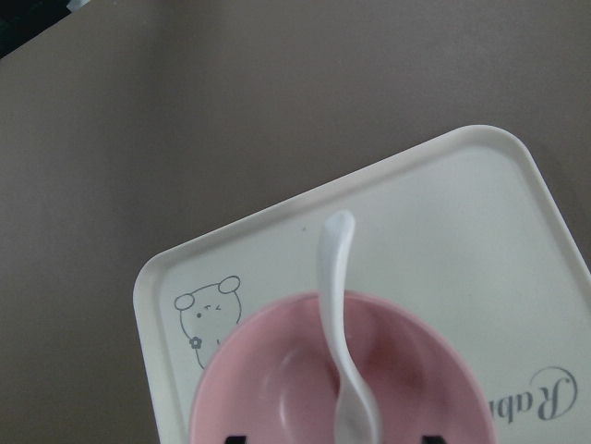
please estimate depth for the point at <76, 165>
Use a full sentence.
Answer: The camera is separated from the point at <76, 165> by 404 millimeters.
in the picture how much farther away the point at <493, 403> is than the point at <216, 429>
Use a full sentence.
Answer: With the point at <216, 429> set to zero depth, the point at <493, 403> sits at 42 millimeters.
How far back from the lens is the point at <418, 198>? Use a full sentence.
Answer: From the lens, the point at <418, 198> is about 295 millimeters away.
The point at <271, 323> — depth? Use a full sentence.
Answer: The point at <271, 323> lies at roughly 219 millimeters from the camera.
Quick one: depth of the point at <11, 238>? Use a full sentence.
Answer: The estimated depth of the point at <11, 238> from the camera is 413 millimeters.
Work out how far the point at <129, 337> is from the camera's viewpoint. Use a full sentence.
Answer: Relative to the camera, the point at <129, 337> sits at a depth of 350 millimeters.
